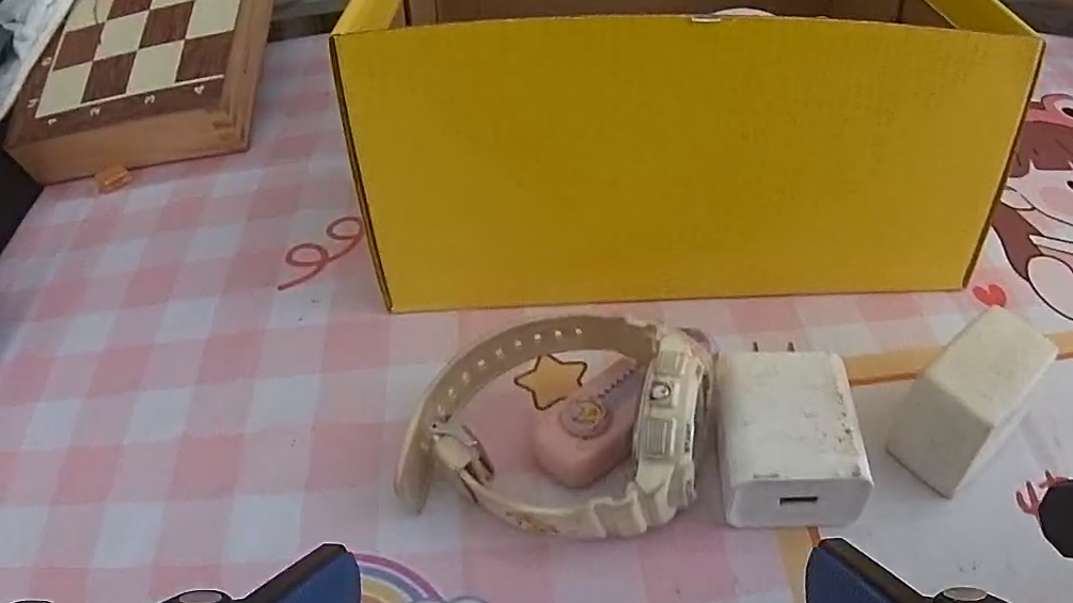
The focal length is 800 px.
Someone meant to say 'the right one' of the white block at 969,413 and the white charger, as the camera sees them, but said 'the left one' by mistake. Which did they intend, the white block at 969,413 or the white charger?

the white block

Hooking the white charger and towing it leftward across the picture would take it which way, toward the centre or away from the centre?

toward the centre

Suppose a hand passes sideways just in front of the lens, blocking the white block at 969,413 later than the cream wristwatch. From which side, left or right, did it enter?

left

